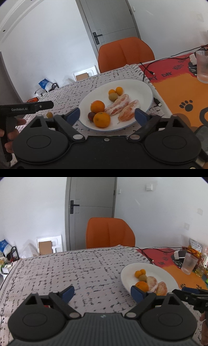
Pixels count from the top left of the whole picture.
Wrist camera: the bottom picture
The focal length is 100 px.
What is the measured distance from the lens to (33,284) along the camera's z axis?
256 millimetres

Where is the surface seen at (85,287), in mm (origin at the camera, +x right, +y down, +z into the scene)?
(-53, 69, 279)

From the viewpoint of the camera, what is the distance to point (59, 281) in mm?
283

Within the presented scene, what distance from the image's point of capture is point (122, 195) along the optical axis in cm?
126.9

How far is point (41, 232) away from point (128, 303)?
167.9cm

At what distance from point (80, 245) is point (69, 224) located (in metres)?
0.437

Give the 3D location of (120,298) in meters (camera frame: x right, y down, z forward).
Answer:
(0.049, 0.096, 0.254)

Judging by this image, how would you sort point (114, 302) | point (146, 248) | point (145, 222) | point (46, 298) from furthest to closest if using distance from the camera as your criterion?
point (145, 222) → point (146, 248) → point (114, 302) → point (46, 298)

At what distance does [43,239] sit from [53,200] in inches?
26.28

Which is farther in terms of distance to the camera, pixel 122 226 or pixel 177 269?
pixel 122 226

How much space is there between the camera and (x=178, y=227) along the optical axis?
0.621 meters

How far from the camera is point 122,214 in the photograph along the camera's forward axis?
1.411 meters

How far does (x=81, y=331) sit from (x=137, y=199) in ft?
4.587

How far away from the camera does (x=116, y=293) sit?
270mm

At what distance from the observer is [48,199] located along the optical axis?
1088 mm

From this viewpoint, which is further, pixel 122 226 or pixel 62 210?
pixel 62 210

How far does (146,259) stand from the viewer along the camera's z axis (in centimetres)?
45.0
